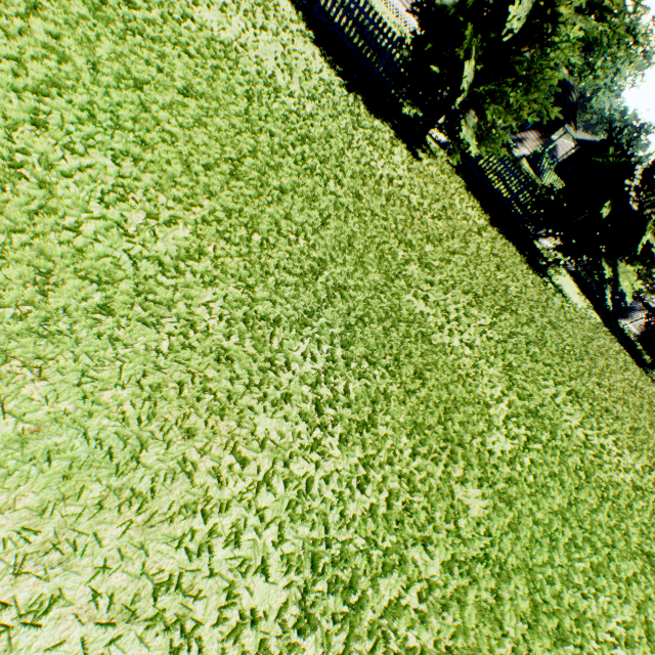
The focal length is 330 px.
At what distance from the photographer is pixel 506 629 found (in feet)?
10.4

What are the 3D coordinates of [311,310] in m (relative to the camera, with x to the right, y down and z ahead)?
(-0.18, -0.19, 3.75)

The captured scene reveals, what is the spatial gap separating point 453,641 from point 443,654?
0.73 ft

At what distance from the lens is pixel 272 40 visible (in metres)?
7.14

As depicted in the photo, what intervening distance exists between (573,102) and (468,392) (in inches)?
1533

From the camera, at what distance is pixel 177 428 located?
93.4 inches

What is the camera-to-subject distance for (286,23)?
28.1 feet

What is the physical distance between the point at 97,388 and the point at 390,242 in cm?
491

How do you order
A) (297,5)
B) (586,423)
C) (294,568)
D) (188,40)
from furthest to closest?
(297,5), (586,423), (188,40), (294,568)

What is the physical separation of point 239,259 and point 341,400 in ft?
6.08

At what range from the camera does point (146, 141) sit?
11.5ft

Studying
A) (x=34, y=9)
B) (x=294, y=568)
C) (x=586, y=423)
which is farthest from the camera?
(x=586, y=423)

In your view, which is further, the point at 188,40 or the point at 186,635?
the point at 188,40

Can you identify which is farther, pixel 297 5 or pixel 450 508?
pixel 297 5

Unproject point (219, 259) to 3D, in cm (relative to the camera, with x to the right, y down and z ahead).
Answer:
(-111, -70, 337)

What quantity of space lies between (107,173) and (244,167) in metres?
1.69

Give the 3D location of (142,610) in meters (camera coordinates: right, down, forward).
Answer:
(-1.03, 1.58, 1.82)

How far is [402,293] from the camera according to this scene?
16.8ft

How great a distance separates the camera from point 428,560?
3.12 metres

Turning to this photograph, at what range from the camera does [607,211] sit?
398 inches

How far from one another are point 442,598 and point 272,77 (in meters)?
8.30

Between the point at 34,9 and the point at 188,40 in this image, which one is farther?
the point at 188,40

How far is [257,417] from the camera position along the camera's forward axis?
278 cm
